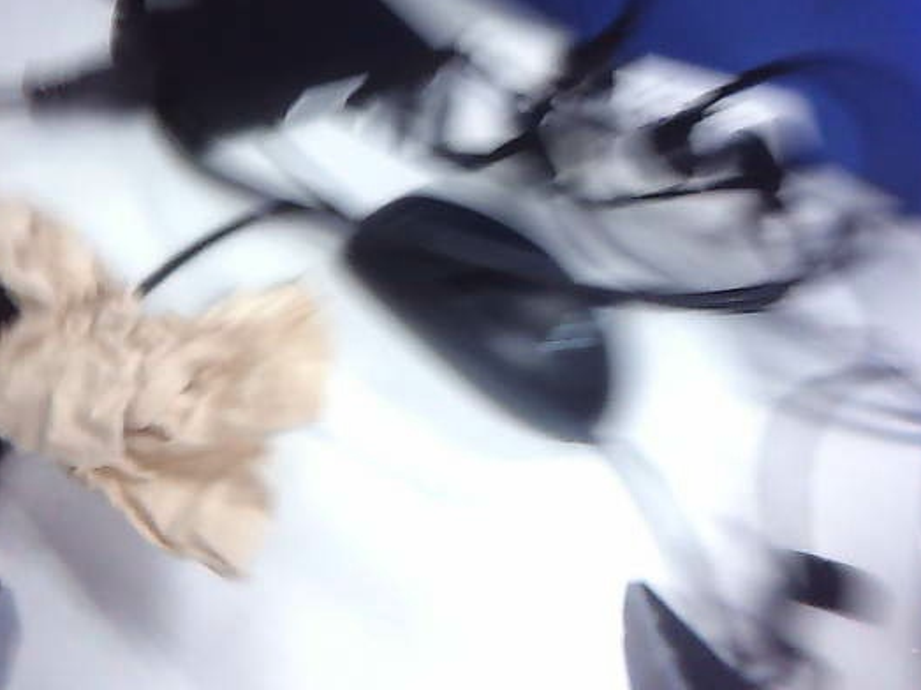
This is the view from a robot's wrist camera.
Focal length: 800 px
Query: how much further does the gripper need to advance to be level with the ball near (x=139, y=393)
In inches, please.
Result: 4.0 inches
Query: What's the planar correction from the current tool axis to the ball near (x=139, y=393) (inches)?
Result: left 2.2 inches and down 1.9 inches
